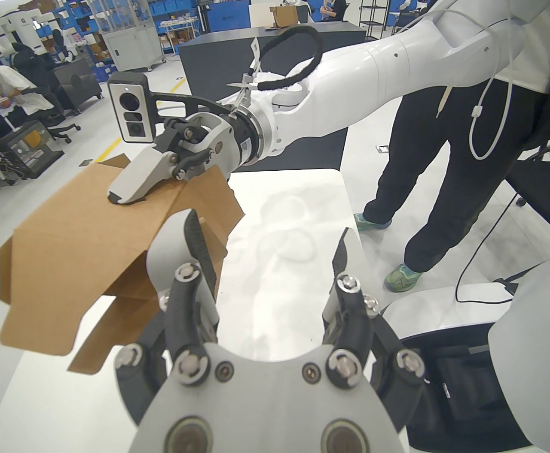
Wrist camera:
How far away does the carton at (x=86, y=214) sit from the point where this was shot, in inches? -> 5.2 in.
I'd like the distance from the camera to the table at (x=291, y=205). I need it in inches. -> 18.5 in.
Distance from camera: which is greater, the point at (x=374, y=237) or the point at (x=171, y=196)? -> The point at (x=374, y=237).
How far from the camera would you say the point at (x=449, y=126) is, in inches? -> 22.2 in.
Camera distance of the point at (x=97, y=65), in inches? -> 158.4 in.
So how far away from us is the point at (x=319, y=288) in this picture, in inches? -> 13.6 in.
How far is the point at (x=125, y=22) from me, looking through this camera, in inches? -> 147.4 in.
